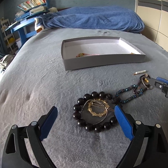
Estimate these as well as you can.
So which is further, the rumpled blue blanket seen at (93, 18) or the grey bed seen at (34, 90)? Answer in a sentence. The rumpled blue blanket is deeper.
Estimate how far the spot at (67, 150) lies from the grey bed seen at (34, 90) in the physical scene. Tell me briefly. Close to 0.154 m.
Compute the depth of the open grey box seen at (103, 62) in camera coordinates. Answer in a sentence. I'd say 0.210 m.
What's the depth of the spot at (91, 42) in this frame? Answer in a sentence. It's 0.336 m away.
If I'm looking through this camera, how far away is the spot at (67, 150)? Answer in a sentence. That's 0.090 m.
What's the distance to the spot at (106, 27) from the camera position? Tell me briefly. Depth: 0.717 m.
